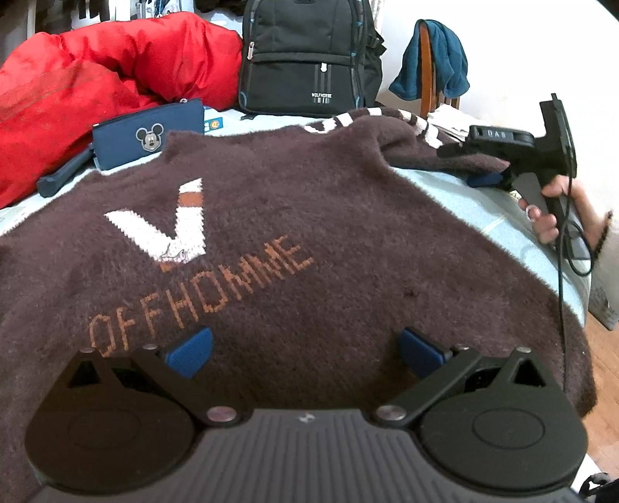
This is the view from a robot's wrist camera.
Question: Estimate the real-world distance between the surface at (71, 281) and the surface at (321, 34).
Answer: 61.8cm

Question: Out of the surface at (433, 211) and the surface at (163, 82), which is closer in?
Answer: The surface at (433, 211)

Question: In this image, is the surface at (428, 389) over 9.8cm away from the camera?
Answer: No

